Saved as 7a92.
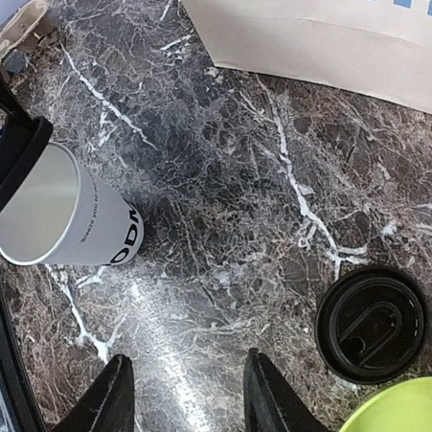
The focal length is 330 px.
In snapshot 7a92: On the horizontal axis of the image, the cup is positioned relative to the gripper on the left.
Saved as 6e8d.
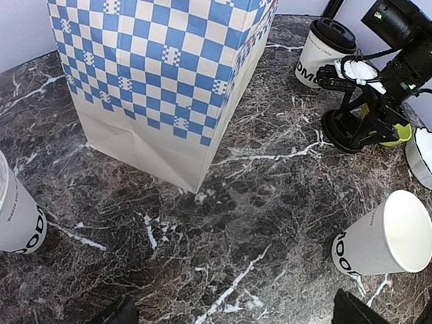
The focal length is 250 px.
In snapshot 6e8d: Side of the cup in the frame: right.
